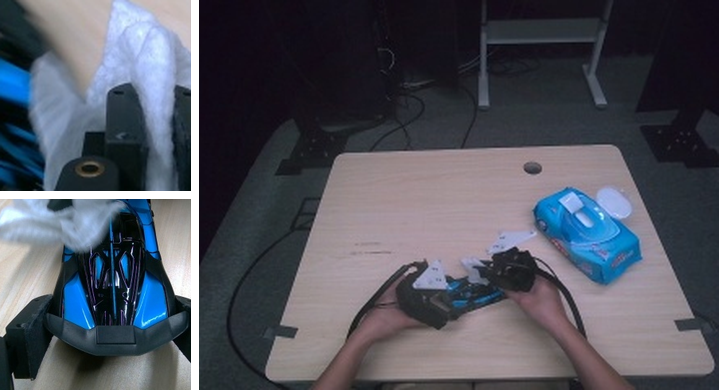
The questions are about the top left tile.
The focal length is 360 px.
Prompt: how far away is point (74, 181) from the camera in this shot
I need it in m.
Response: 0.064

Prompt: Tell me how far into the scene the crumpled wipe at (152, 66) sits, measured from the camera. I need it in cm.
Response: 8.5

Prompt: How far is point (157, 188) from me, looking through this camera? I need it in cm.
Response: 7.7

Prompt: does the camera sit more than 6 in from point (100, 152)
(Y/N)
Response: N

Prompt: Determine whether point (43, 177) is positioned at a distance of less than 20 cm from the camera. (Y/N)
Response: Y

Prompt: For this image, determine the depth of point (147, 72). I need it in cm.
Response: 8.5

